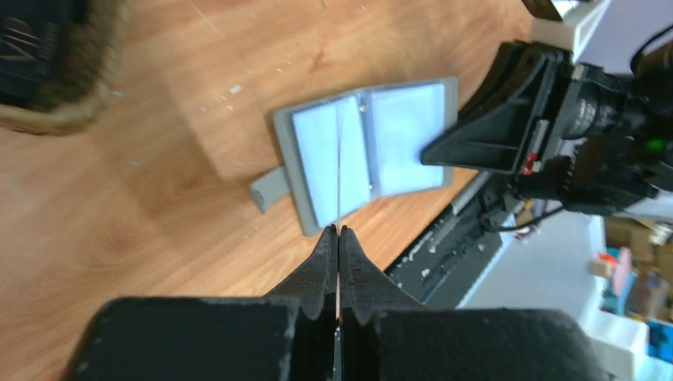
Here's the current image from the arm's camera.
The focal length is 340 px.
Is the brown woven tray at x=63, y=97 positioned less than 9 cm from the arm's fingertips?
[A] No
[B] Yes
[A] No
